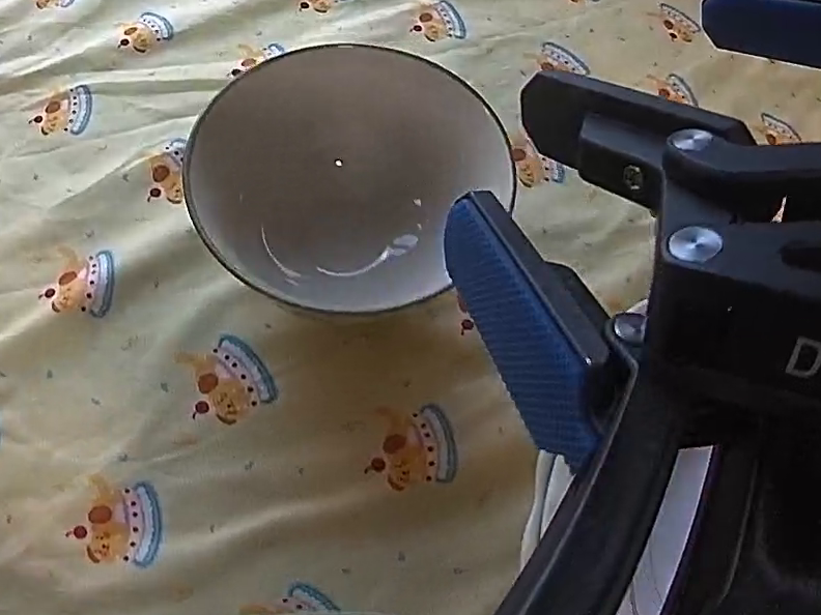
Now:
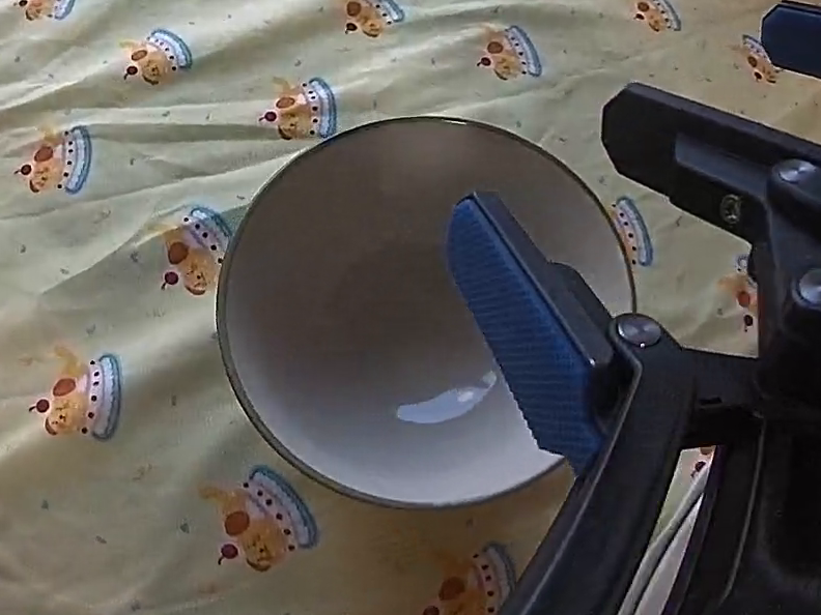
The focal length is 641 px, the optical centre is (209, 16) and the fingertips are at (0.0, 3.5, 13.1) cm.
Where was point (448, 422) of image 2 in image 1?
[377, 270]
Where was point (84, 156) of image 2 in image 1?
[86, 107]
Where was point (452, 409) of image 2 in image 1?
[382, 259]
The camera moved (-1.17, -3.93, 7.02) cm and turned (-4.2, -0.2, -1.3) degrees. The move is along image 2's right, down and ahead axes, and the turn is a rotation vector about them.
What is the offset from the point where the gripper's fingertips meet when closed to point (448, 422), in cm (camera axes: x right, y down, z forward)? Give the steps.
In image 1: (377, 270)
Lens distortion: too large to triangulate
Depth ≈ 15.5 cm
Right of the camera ≈ 7.2 cm
Down from the camera ≈ 12.3 cm
From the fingertips = (right, down, depth) − fingertips = (7.2, 12.3, 15.5) − (0.0, 3.5, 13.1) = (7.2, 8.8, 2.4) cm
Between the fingers? no
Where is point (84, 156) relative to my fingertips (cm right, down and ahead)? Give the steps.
In image 1: (86, 107)
Lens distortion: small
With the camera's turn undone = (86, 107) rotated by (4.2, 0.2, 1.3) degrees = (88, 57)
Parallax in y = 57 − 156 = -99 px
Pixels from centre = 57 − 16 = 41 px
Depth = (focal length × move down − pixels from centre × move ahead) / parallax = (641 × (-3.93) − 41 × 7.02) / (-99) = (-2519.13 − 287.82) / (-99) = -2806.95 / (-99) = 28.4 cm
Right of the camera ≈ -5.7 cm
Down from the camera ≈ 6.4 cm
From the fingertips = (right, down, depth) − fingertips = (-5.7, 6.4, 28.4) − (0.0, 3.5, 13.1) = (-5.7, 2.9, 15.3) cm
Between the fingers? no
